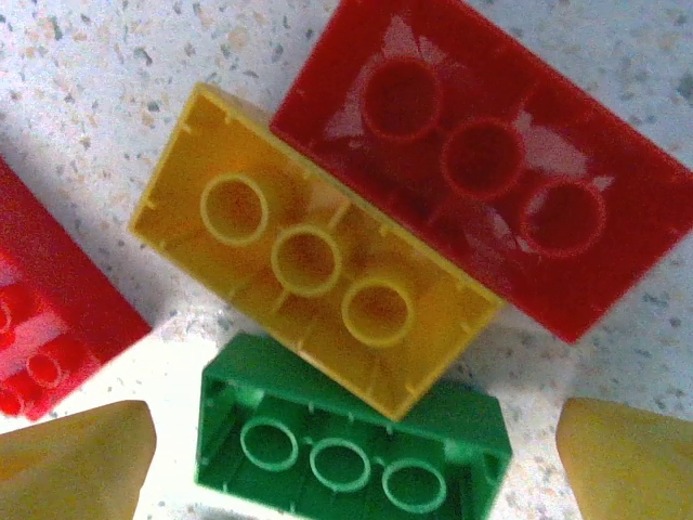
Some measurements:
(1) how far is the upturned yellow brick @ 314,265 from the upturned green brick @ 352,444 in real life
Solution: roughly 1.5 in
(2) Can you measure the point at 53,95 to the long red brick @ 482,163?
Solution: Around 3.9 in, point to point.
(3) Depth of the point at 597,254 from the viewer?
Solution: That's 2.8 in.
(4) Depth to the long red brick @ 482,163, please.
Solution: Depth: 2.8 in.
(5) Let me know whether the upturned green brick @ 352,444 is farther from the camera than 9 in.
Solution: no
